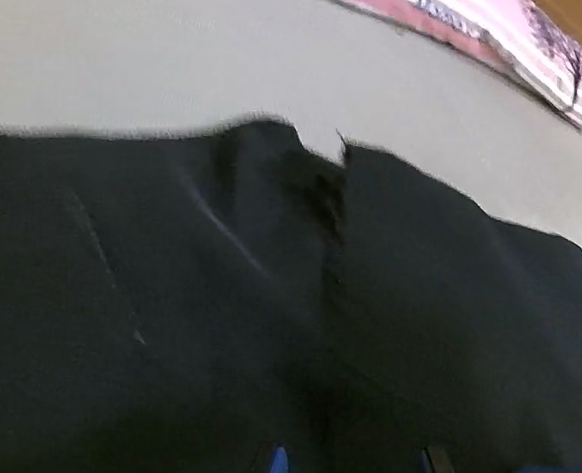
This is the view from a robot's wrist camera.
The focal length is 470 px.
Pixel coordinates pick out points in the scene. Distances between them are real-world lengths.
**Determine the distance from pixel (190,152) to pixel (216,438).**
5.0in

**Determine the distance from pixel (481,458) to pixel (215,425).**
5.1in

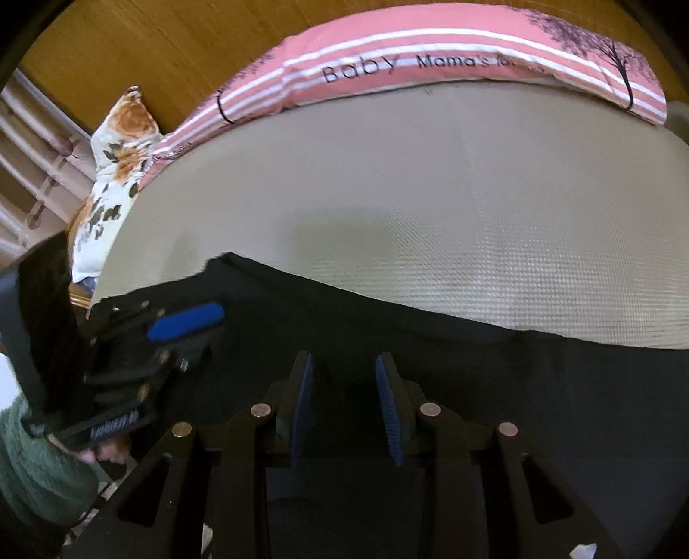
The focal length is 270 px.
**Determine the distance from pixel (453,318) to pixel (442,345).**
0.7in

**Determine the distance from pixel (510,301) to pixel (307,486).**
6.2in

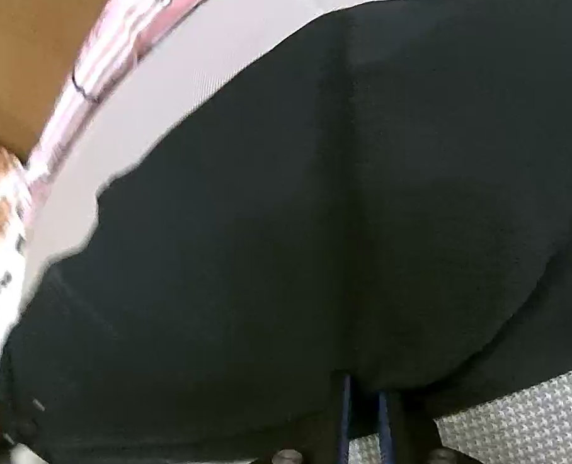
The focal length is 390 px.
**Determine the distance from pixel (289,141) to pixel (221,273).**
2.6in

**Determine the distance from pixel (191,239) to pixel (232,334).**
2.2in

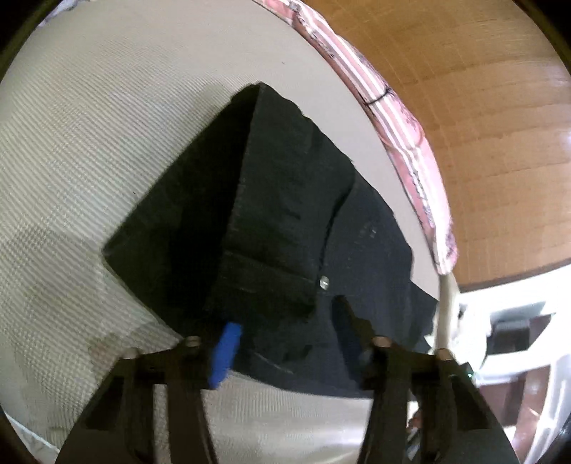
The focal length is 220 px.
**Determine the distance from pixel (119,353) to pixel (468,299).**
60.3in

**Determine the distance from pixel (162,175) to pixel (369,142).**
15.1in

